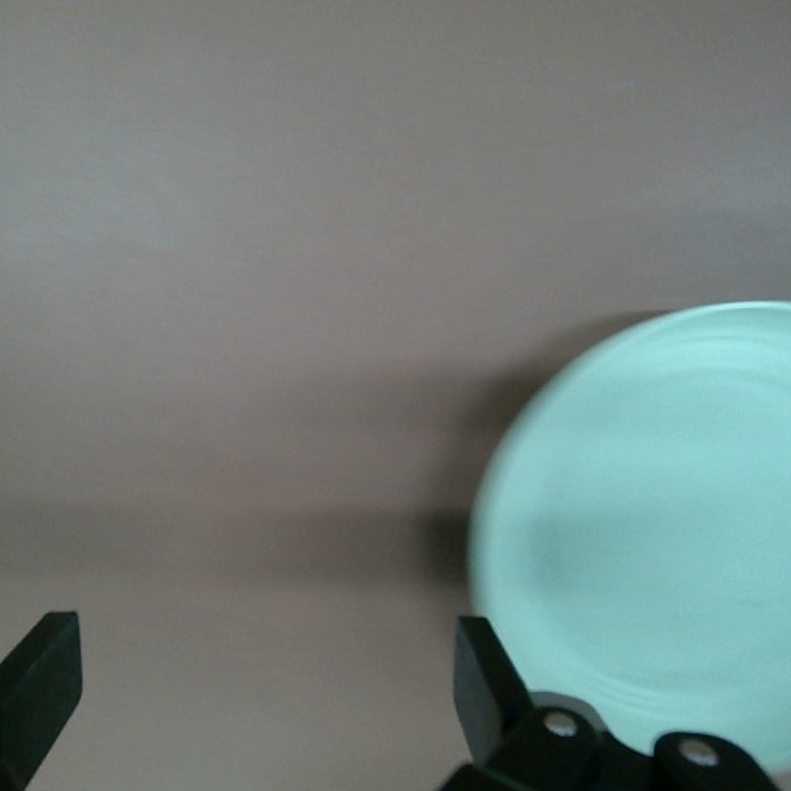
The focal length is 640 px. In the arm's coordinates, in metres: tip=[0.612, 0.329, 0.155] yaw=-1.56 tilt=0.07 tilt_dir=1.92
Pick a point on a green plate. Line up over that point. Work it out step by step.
Green plate: pixel (674, 526)
Where the gripper would land: (312, 472)
Error right in the picture: about 0.176 m
Error up in the picture: about -0.025 m
Picture right, in the arm's axes = (cos(yaw), sin(yaw)) = (cos(-1.56), sin(-1.56)) = (0.011, -1.000)
Picture up, in the arm's axes = (-sin(yaw), cos(yaw)) = (1.000, 0.011)
Move = error right * picture right + error up * picture up = 0.176 * (0.011, -1.000) + (-0.025) * (1.000, 0.011) = (-0.023, -0.176) m
New position = tip + move = (0.612, 0.329) + (-0.023, -0.176) = (0.589, 0.153) m
Distance to move = sqrt((-0.023)^2 + (-0.176)^2) = 0.177 m
Lined up before the move (within 0.02 m)? 0.177 >= 0.02, so no
